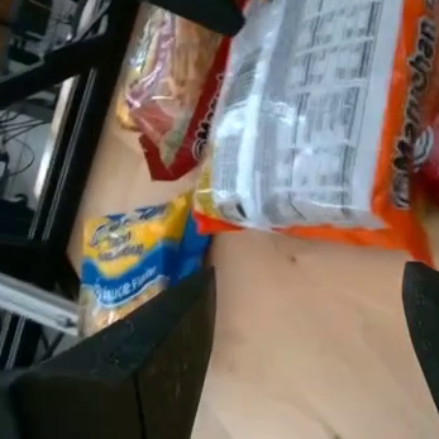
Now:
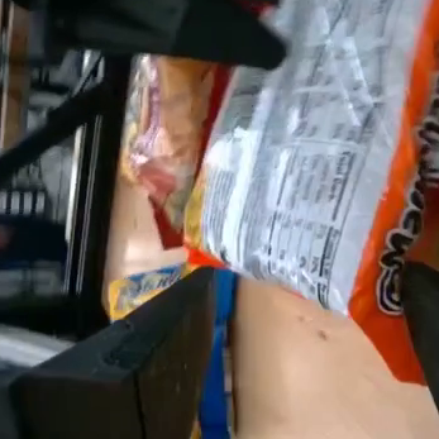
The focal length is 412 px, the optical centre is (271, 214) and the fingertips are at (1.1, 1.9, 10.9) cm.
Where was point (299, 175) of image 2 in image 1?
[311, 114]
